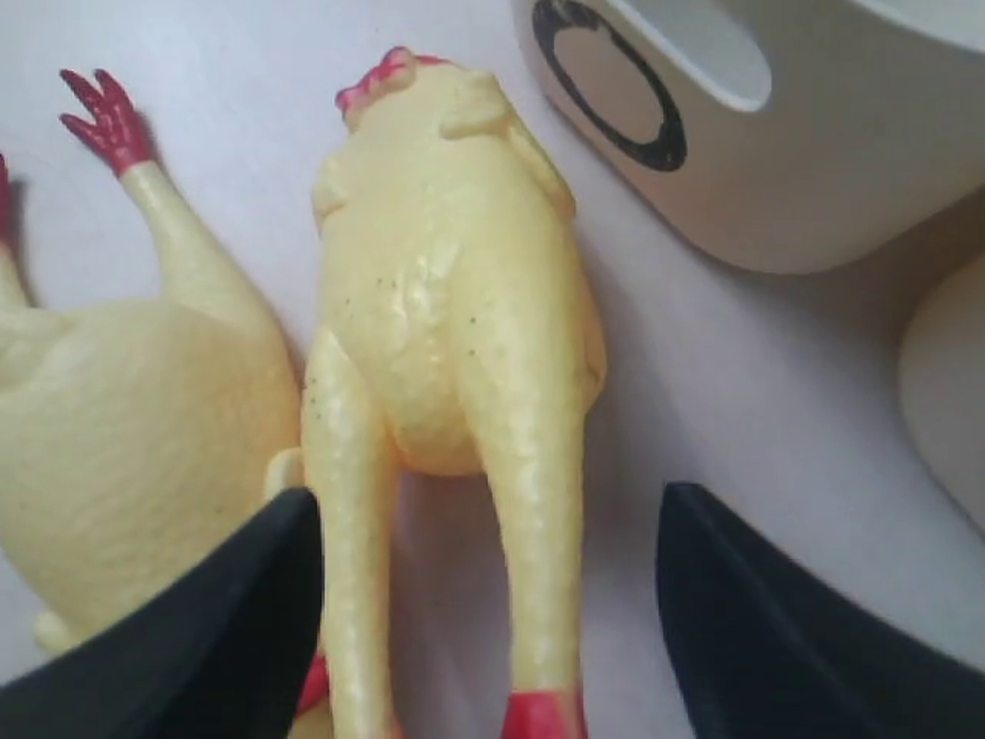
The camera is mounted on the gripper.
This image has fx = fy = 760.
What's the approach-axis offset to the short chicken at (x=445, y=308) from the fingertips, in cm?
7.2 centimeters
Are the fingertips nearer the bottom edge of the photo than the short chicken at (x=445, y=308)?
yes
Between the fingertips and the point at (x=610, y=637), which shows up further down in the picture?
the point at (x=610, y=637)
